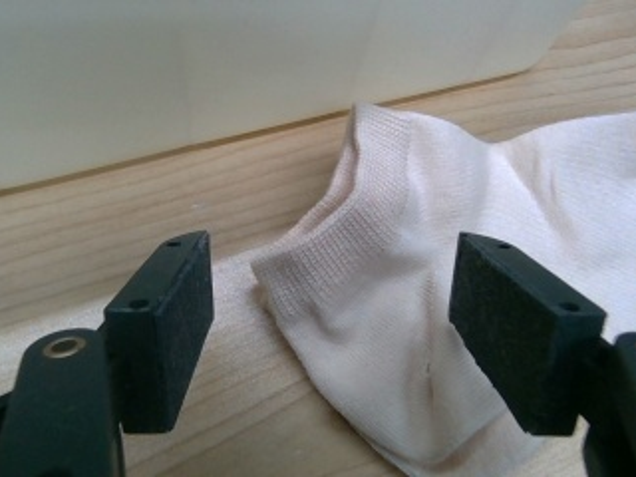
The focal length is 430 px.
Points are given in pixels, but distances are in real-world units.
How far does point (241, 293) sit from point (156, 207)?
39 millimetres

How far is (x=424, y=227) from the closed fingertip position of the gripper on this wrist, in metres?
0.033

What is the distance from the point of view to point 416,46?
14.7 centimetres

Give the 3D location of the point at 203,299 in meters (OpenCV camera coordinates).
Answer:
(-0.025, 0.013, 0.091)

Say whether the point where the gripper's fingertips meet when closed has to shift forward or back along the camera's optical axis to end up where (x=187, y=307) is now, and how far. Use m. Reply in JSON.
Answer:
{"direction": "back", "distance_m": 0.034}

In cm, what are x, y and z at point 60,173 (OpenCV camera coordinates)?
(-7.8, -2.0, 12.6)

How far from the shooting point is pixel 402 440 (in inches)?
4.35

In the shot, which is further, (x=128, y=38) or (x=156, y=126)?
(x=156, y=126)

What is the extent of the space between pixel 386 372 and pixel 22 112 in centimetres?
11.4

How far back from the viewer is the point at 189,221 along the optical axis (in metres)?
0.132

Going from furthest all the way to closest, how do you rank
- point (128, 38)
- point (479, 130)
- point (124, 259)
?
point (479, 130) > point (124, 259) > point (128, 38)

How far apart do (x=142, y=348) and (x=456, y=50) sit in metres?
0.147

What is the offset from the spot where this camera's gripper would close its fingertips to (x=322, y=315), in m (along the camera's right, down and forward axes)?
(-0.002, 0.013, 0.001)

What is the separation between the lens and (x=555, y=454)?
0.370 feet

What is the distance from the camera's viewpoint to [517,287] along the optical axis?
77mm

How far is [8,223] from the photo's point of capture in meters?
0.121

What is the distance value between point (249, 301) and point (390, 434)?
0.051 metres

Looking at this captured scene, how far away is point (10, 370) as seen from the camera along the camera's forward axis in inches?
4.03

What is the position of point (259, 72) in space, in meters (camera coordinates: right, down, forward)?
(-0.017, -0.049, 0.125)

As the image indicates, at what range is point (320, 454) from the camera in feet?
0.346

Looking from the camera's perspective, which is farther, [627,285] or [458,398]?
[627,285]

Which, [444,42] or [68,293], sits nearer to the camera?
[68,293]

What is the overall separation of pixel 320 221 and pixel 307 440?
0.182 feet

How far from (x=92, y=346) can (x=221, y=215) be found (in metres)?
0.077

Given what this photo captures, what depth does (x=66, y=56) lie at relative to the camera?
0.095m

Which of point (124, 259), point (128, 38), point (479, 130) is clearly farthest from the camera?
point (479, 130)

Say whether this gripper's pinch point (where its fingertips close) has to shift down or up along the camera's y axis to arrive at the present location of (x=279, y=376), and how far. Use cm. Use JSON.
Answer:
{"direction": "down", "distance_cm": 2.9}
